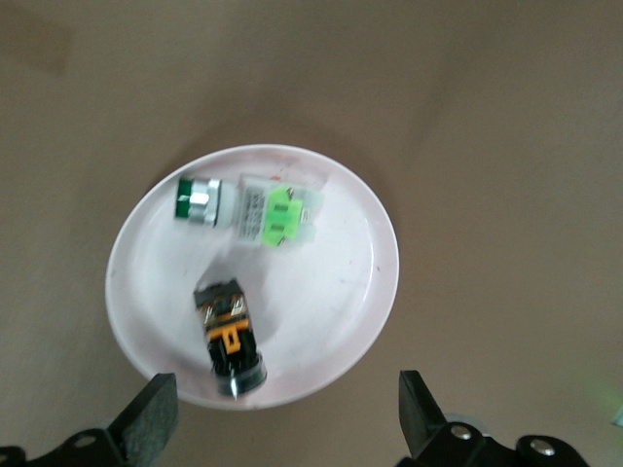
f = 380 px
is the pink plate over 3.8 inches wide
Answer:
yes
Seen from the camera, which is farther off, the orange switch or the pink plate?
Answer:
the pink plate
